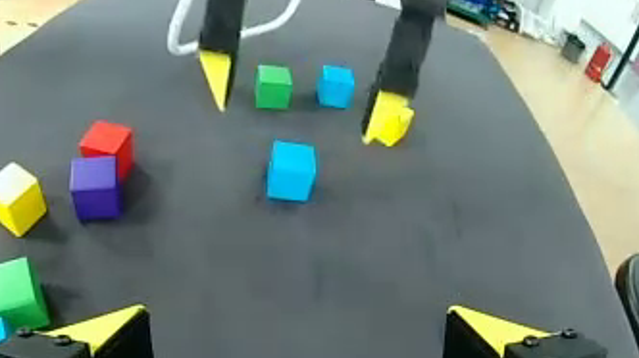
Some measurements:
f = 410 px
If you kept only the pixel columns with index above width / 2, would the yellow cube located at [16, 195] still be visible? no
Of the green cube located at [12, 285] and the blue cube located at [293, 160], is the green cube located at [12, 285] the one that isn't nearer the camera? no
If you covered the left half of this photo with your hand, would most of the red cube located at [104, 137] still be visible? no
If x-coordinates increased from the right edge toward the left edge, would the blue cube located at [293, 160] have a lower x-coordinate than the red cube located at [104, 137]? yes
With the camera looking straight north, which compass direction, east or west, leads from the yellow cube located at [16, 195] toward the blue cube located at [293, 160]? east
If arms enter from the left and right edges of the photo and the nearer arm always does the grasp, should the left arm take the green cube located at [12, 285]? yes
